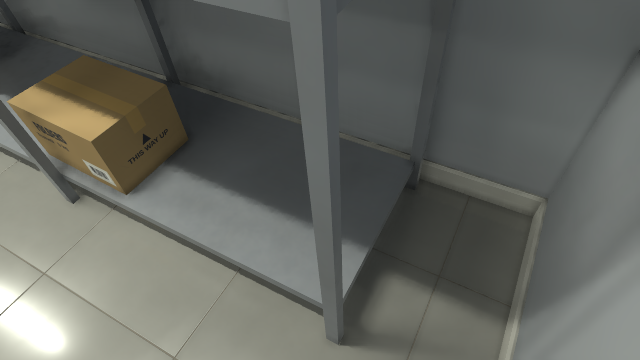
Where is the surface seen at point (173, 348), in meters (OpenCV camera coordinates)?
(-0.438, 0.503, 1.188)

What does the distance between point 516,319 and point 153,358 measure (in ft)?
3.432

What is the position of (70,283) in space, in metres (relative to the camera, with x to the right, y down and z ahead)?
(-0.846, 0.351, 1.349)

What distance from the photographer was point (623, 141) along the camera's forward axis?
799 millimetres

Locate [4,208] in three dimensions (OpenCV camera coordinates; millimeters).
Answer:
(-1257, 114, 1584)

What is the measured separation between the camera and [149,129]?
1.381 m

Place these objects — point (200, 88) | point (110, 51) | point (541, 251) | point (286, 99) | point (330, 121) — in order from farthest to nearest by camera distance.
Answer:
point (110, 51) > point (200, 88) > point (286, 99) > point (541, 251) > point (330, 121)

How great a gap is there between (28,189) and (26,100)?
471 millimetres

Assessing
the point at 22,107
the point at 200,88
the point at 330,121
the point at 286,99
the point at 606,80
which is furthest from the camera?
the point at 200,88

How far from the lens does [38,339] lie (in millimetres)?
1228

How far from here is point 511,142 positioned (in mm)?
1272

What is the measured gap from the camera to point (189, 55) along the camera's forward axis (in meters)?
1.765

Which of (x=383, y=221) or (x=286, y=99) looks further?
(x=286, y=99)

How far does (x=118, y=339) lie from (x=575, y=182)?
4.574 ft

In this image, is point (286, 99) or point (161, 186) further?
point (286, 99)

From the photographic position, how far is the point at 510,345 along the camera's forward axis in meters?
1.054

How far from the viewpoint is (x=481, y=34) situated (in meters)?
1.083

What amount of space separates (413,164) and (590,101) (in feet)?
1.806

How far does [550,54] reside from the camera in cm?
103.3

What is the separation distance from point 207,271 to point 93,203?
0.604 m

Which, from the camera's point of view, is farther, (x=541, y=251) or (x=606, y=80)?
(x=541, y=251)

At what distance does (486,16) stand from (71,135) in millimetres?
1271

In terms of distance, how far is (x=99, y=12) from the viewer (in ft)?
6.138
